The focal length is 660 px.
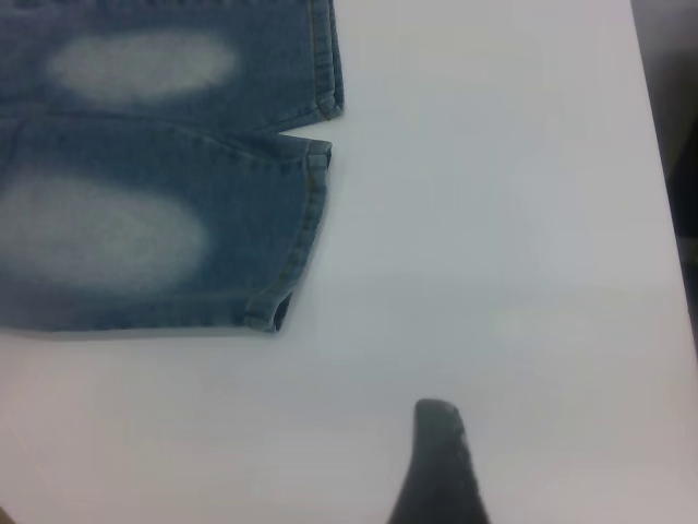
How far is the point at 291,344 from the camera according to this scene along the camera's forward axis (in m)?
0.447

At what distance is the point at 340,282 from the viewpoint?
0.473 meters

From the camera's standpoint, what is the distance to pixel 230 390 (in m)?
0.431

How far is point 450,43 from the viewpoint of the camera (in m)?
0.613

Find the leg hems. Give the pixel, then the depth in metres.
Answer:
(305, 209), 0.510 metres

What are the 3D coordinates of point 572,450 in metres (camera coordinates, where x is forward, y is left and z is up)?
(0.400, -0.137, -0.109)

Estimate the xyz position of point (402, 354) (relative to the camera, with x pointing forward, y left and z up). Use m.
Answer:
(0.439, -0.040, -0.057)

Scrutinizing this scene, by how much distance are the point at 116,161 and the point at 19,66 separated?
7.11 inches

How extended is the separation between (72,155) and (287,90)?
0.619 ft

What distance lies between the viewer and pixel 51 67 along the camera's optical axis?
2.032 feet

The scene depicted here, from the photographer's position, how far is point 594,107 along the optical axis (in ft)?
1.837

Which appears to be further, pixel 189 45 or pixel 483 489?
pixel 189 45

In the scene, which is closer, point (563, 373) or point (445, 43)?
point (563, 373)

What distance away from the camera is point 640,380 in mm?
423

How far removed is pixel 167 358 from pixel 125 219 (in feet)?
0.418

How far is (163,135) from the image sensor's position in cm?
54.5

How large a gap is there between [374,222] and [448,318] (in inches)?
3.86
